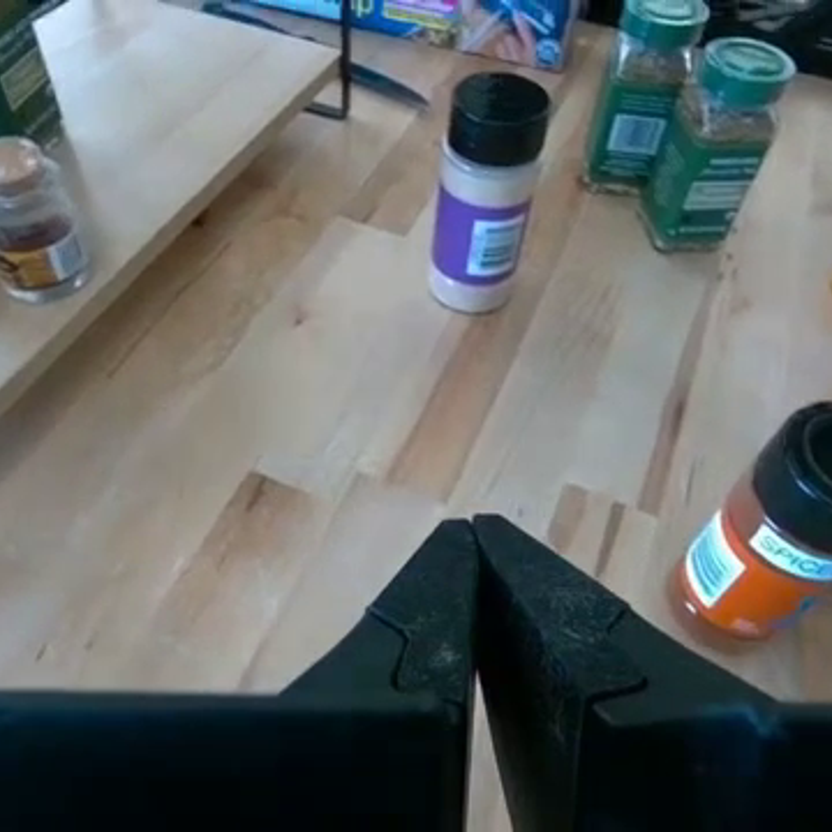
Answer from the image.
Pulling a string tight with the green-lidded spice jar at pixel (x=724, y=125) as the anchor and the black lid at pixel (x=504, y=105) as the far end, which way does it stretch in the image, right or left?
left
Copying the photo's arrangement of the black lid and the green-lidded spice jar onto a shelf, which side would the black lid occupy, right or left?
left
